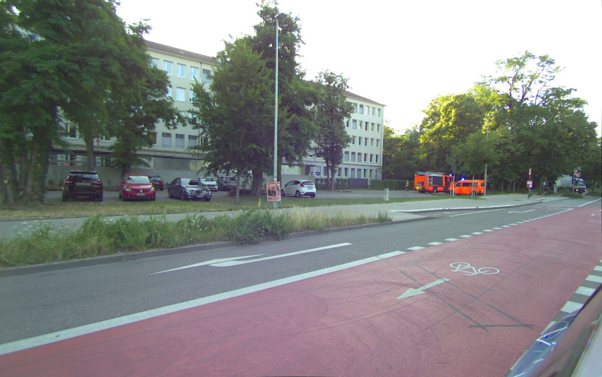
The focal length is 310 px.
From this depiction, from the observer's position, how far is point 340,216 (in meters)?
10.9

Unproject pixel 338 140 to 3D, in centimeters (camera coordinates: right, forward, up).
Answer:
(542, 4098, 557)

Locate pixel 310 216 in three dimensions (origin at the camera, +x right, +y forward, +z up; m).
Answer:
(0.46, 10.22, -0.99)

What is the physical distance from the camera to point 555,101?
51132mm

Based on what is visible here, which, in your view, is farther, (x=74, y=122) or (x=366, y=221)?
(x=74, y=122)

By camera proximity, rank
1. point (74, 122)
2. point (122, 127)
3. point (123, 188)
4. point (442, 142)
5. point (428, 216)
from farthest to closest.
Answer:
1. point (442, 142)
2. point (122, 127)
3. point (123, 188)
4. point (74, 122)
5. point (428, 216)

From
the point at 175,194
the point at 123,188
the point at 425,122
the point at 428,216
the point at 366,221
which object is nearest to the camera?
the point at 366,221

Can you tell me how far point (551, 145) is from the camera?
44.7 meters

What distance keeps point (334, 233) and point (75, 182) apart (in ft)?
47.1

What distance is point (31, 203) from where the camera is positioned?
43.3 ft

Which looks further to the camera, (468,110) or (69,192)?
(468,110)

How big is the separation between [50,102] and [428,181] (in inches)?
1789

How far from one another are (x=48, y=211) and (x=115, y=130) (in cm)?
1869

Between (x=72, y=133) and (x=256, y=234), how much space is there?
390 inches

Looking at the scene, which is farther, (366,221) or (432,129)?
(432,129)

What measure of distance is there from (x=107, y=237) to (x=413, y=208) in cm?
1547

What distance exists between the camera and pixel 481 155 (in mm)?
30312

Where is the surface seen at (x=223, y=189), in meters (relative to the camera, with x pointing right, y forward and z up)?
(-7.99, 33.84, -0.46)

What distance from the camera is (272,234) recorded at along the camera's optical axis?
860 centimetres

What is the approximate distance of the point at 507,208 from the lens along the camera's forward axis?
67.1 ft

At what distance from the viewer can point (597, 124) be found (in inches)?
1662

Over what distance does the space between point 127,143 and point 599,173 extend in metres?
78.0

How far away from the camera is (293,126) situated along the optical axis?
78.7ft
